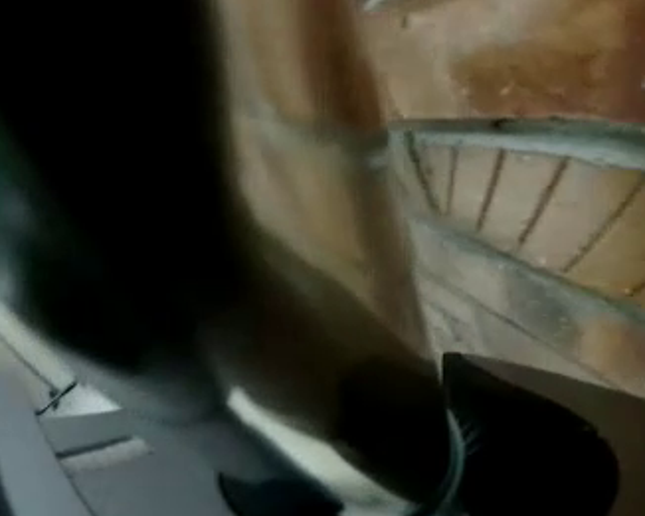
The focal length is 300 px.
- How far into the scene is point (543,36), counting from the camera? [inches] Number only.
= 1.7
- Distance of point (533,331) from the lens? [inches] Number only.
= 5.2
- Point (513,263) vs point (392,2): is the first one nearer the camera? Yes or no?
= No
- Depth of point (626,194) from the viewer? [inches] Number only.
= 1.8
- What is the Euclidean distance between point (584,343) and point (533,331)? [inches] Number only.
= 1.4
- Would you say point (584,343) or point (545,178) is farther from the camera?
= point (584,343)
